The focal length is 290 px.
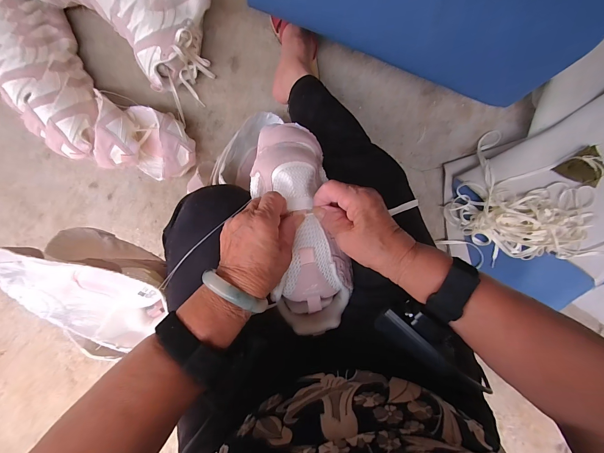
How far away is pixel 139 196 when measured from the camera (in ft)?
2.37

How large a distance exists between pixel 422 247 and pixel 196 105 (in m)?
0.64

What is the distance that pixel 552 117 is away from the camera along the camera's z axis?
0.61m

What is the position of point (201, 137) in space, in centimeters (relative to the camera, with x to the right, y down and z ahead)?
(-24.1, -21.4, 69.1)

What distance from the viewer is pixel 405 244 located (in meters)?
0.26

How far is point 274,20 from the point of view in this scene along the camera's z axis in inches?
25.27

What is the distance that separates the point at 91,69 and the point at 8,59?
5.97 inches

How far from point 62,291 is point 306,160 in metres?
0.35

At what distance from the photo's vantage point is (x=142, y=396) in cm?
20.6

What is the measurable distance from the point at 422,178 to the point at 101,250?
65.0cm

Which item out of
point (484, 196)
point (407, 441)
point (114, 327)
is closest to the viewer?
point (407, 441)

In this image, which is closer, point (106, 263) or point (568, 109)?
point (106, 263)

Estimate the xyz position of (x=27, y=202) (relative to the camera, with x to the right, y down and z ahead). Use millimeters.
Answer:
(-708, -63, 738)

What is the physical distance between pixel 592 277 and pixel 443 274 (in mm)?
749

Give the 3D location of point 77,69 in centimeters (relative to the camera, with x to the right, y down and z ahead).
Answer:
(-49.8, -34.8, 63.5)

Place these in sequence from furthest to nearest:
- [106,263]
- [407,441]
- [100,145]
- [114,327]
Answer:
[100,145] > [114,327] > [106,263] > [407,441]

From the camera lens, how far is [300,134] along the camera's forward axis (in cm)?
35.5

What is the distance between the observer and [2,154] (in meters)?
0.72

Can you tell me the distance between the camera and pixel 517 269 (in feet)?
2.21

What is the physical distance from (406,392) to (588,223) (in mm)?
678

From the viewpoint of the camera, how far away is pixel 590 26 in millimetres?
389

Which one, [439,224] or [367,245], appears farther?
[439,224]
